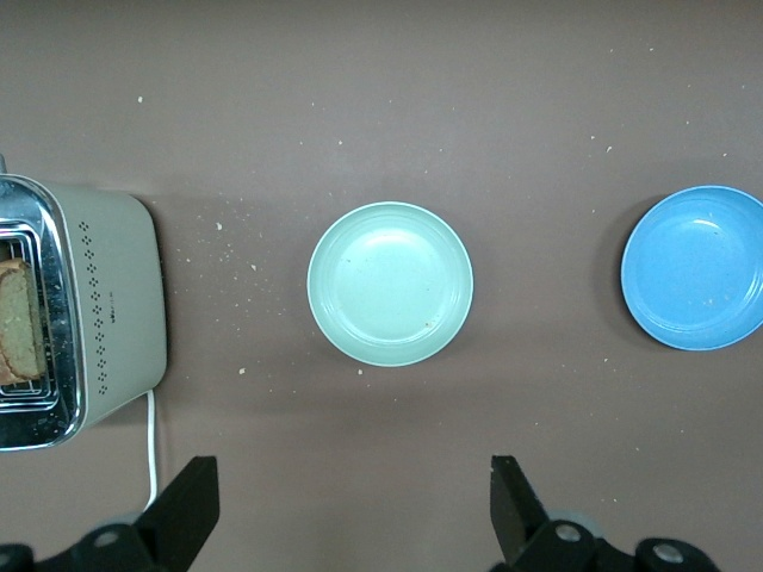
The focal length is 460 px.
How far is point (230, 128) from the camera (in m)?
0.56
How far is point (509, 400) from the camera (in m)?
0.59
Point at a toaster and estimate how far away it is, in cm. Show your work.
Position in the image: (86, 241)
Endpoints: (83, 187), (83, 428)
Apparent size = 428 - 187 = 241 px
Actual size ≈ 23.5 cm
Depth = focal length * actual size / apparent size = 460 * 23.5 / 241 = 44.9 cm
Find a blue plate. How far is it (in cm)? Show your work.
Position in the image: (693, 259)
Endpoints: (692, 188), (692, 349)
Apparent size = 349 - 188 = 161 px
Actual size ≈ 19.4 cm
Depth = focal length * actual size / apparent size = 460 * 19.4 / 161 = 55.4 cm
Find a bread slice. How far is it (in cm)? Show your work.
Position in the image: (22, 352)
Endpoints: (22, 261), (22, 380)
Apparent size = 380 - 261 = 119 px
Actual size ≈ 10.2 cm
Depth = focal length * actual size / apparent size = 460 * 10.2 / 119 = 39.4 cm
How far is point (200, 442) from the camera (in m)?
0.60
